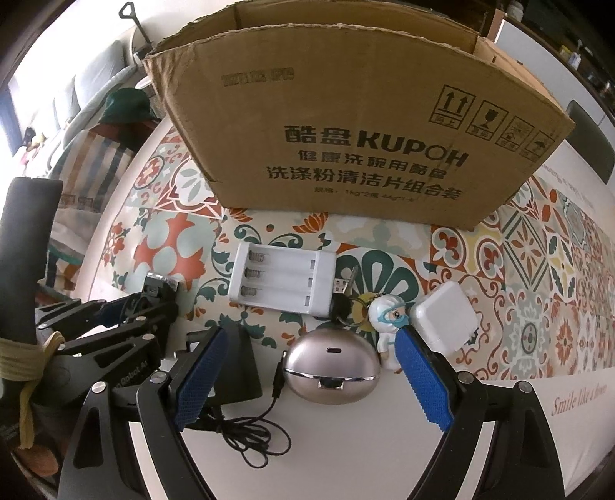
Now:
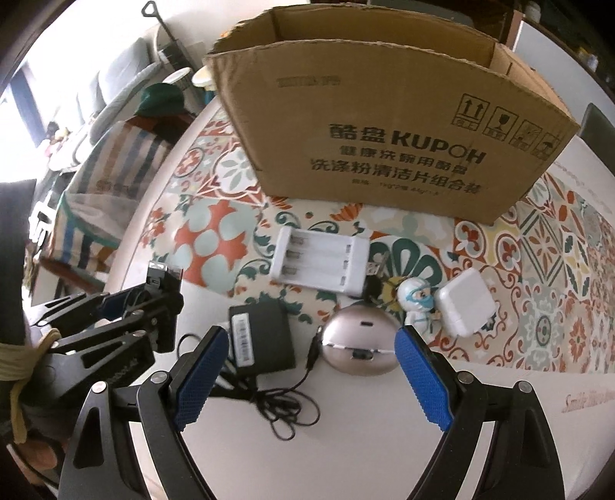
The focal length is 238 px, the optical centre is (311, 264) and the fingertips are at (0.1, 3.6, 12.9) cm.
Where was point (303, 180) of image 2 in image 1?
[260, 189]
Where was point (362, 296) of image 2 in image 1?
[329, 317]
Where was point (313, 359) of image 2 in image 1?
[279, 387]
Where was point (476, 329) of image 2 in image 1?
[456, 346]
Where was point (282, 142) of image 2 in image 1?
[233, 149]
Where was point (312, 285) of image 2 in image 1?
[274, 306]
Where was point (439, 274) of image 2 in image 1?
[415, 288]
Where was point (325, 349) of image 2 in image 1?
[290, 377]
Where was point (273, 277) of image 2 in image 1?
[232, 299]
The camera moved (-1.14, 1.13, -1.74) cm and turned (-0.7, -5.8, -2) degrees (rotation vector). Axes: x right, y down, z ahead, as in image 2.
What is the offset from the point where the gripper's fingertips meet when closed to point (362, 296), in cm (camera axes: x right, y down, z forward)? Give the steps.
Match in image 1: (329, 317)
Lens distortion: small
Corrected for the turn = (329, 317) rotated by (0.7, 5.8, 2) degrees = (352, 316)
Shift in y = 316 - 296 = 20 px
Pixels from centre = 316 - 264 = 52 px
Depth = (focal length × move down - pixels from centre × move ahead) / shift = (238 × 1.13 - 52 × (-1.74)) / 20 = (268.94 - (-90.48)) / 20 = 359.42 / 20 = 18.0 cm
Right of the camera ≈ 4.0 cm
Down from the camera ≈ 2.5 cm
Offset = (right, down, depth) - fingertips = (4.0, 2.5, 18.0) - (0.1, 3.6, 12.9) = (3.9, -1.1, 5.1) cm
Between the fingers? no
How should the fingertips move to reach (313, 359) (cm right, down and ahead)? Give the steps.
Match in image 1: (279, 387)
Lens distortion: too large to triangulate
Estimated depth ≈ 16.9 cm
Right of the camera ≈ 0.1 cm
Down from the camera ≈ 7.2 cm
Offset = (right, down, depth) - fingertips = (0.1, 7.2, 16.9) - (0.1, 3.6, 12.9) = (0.0, 3.6, 4.0) cm
Between the fingers? no
